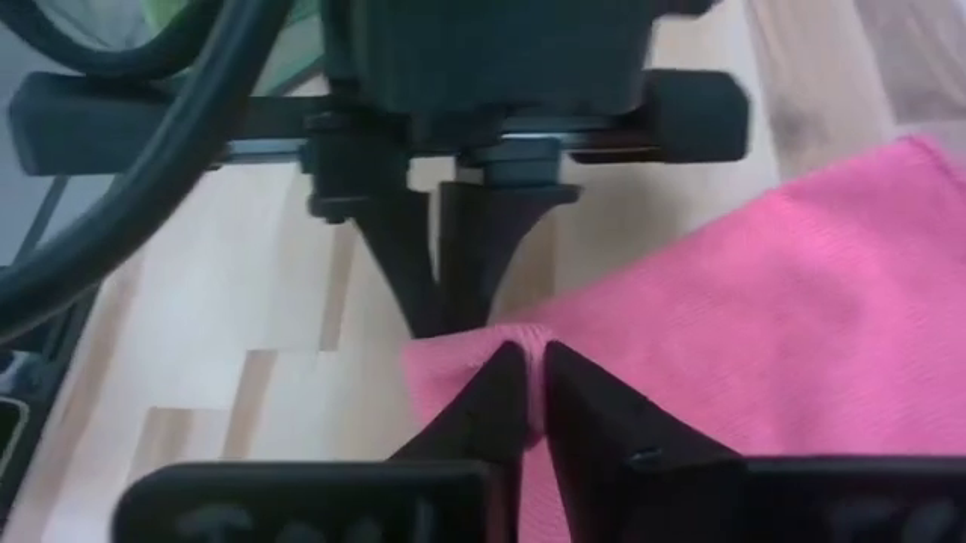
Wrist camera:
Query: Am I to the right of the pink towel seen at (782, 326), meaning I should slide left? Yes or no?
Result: No
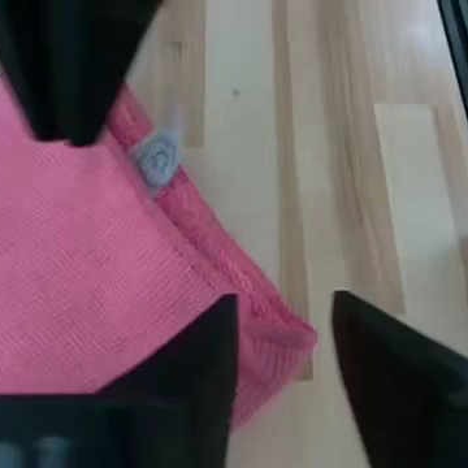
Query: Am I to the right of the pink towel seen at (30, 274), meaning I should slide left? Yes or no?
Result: Yes
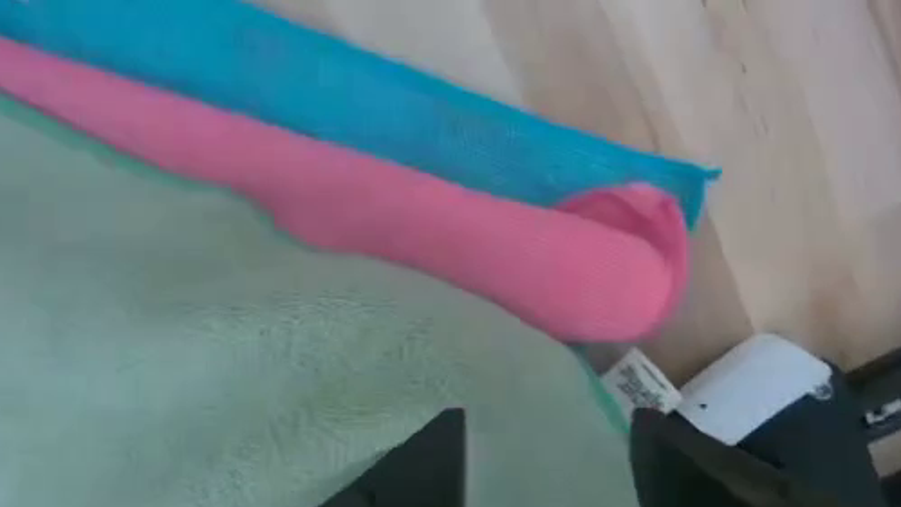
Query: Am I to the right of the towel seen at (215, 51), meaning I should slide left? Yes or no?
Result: Yes
